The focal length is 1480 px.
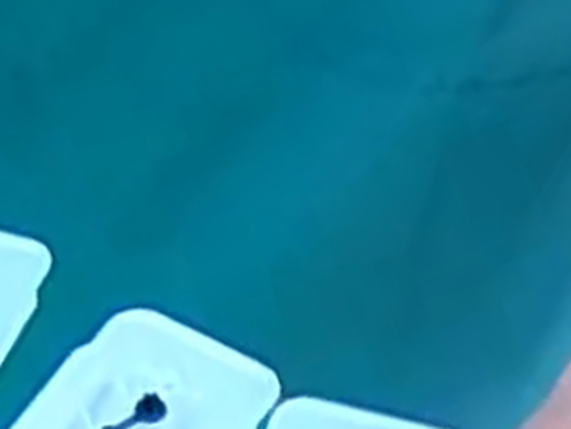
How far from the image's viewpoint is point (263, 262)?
35.5cm

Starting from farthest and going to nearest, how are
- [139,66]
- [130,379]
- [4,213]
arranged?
[139,66]
[4,213]
[130,379]

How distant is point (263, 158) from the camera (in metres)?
0.386

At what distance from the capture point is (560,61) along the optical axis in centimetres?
40.8

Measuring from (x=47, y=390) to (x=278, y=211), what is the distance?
0.080m

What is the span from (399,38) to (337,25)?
18 millimetres

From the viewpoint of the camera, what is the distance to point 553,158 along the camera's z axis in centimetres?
38.2

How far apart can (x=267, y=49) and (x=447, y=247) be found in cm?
8.9

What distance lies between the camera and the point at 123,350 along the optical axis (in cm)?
32.9

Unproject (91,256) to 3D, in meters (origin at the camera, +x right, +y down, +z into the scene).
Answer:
(-0.046, 0.010, 0.352)

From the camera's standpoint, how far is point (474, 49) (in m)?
0.412

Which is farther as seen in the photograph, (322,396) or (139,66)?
(139,66)

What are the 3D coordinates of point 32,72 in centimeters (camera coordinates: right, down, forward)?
(-6.9, -3.9, 40.4)

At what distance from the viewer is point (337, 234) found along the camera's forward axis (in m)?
0.365

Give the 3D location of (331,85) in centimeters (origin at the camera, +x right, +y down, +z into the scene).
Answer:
(1.3, -3.5, 41.0)

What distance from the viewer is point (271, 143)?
39.0 cm

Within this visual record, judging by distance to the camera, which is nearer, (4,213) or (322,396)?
(322,396)

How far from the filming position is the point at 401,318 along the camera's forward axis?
34.3cm

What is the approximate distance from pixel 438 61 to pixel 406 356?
0.109 m

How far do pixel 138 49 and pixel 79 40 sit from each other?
0.054 ft

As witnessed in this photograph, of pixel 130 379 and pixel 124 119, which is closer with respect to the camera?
pixel 130 379

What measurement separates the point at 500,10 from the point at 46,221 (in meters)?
0.147

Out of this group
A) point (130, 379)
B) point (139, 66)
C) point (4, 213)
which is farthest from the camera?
point (139, 66)
